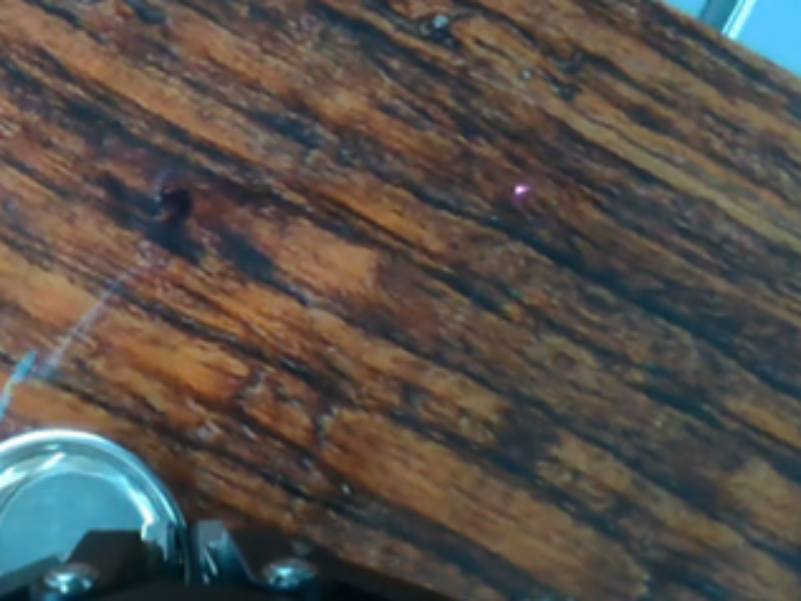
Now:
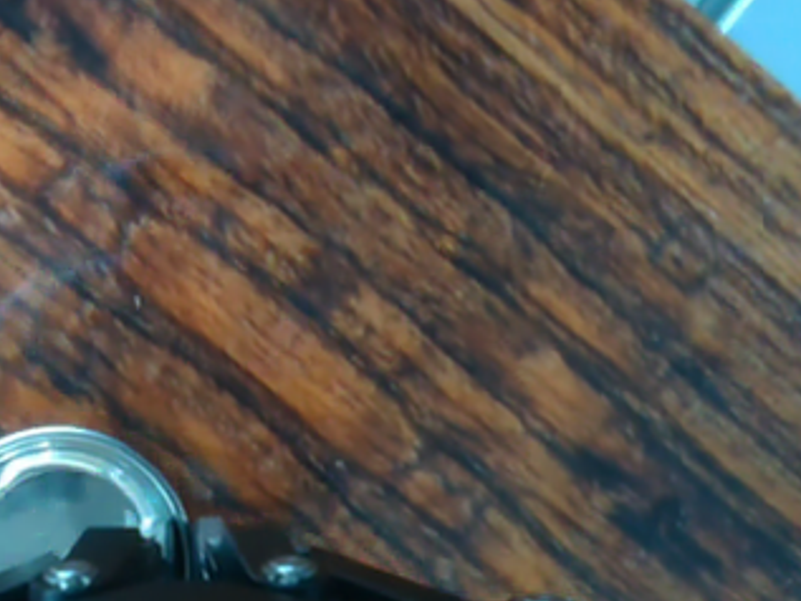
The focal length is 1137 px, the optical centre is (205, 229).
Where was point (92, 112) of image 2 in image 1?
[266, 317]
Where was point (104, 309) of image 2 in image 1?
[315, 502]
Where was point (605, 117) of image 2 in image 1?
[765, 220]
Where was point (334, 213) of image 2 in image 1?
[518, 367]
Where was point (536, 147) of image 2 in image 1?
[704, 263]
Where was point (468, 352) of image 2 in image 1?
[678, 477]
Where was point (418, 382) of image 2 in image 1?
[635, 517]
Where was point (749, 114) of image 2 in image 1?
out of view
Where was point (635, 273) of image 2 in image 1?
out of view
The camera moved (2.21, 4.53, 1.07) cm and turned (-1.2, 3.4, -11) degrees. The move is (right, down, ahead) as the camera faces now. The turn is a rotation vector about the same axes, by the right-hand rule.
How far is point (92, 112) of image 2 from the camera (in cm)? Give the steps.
Match in image 1: (266, 317)
Lens distortion: small
Without the rotation = (266, 317) rotated by (1.2, -3.4, 11) degrees = (183, 297)
Disparity in y = 297 − 112 = 185 px
Pixels from centre = 297 − 229 = 68 px
Depth = (focal length × move down − pixels from centre × move ahead) / disparity = (1137 × 4.53 − 68 × 1.07) / 185 = (5150.61 − 72.76) / 185 = 5077.85 / 185 = 27.4 cm
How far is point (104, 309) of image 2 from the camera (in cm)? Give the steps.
Match in image 1: (315, 502)
Lens distortion: small
Without the rotation = (315, 502) rotated by (1.2, -3.4, 11) degrees = (196, 486)
Disparity in y = 486 − 309 = 177 px
Pixels from centre = 486 − 229 = 257 px
Depth = (focal length × move down − pixels from centre × move ahead) / disparity = (1137 × 4.53 − 257 × 1.07) / 177 = (5150.61 − 274.99) / 177 = 4875.62 / 177 = 27.5 cm
